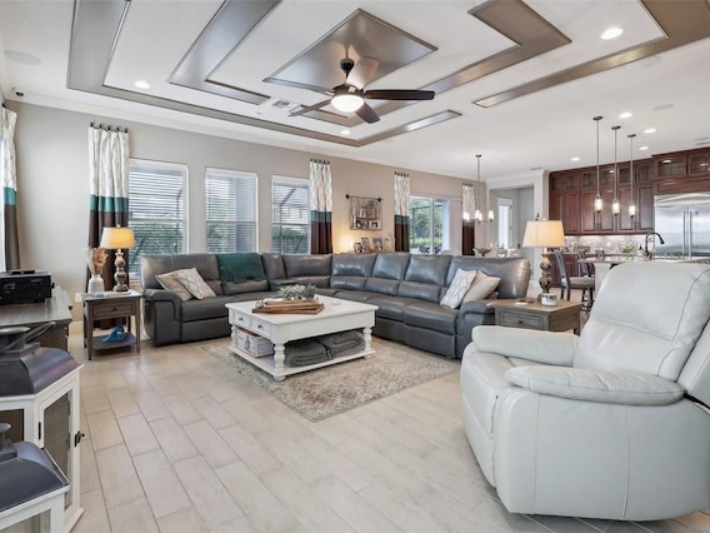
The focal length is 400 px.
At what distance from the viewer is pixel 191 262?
516 cm

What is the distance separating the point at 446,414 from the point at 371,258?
3649 mm

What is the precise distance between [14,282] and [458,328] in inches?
137

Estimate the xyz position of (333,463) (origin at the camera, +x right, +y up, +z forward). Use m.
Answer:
(-0.11, -1.03, 2.07)

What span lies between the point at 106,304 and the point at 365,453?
129 inches

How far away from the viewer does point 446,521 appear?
162cm

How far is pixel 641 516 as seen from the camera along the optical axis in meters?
1.51

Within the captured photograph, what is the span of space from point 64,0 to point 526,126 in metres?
5.48

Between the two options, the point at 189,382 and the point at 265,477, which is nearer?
the point at 265,477

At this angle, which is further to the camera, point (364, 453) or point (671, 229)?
point (671, 229)

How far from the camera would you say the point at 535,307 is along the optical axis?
10.9 feet

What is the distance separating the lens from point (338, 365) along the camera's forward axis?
3631mm

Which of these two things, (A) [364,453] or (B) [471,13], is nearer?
(A) [364,453]

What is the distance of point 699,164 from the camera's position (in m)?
7.28

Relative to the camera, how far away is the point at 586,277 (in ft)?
21.4

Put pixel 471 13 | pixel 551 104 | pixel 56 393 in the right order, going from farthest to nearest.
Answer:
pixel 551 104
pixel 471 13
pixel 56 393

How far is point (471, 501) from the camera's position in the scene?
5.74ft

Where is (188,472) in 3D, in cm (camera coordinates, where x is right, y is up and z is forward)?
(-84, -104, 201)

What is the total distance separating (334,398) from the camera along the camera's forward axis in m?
2.89

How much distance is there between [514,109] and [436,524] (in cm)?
491

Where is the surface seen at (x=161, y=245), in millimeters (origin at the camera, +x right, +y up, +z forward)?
(-2789, 298, 5782)

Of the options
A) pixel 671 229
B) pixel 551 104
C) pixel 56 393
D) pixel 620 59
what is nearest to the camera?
pixel 56 393

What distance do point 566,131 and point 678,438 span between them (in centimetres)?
573
